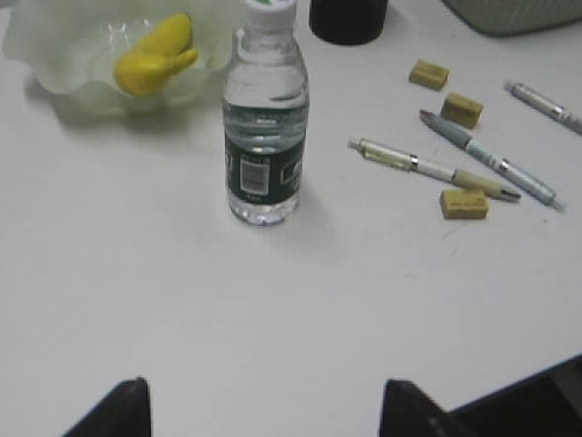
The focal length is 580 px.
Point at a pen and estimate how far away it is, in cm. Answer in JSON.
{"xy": [448, 130], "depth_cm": 51.4}
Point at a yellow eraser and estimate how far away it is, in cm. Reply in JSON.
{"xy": [461, 203], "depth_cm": 46.1}
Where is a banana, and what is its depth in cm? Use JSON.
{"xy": [141, 74], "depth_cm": 45.6}
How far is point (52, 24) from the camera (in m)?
0.567
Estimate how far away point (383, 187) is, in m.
0.485
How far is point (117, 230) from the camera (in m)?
0.456
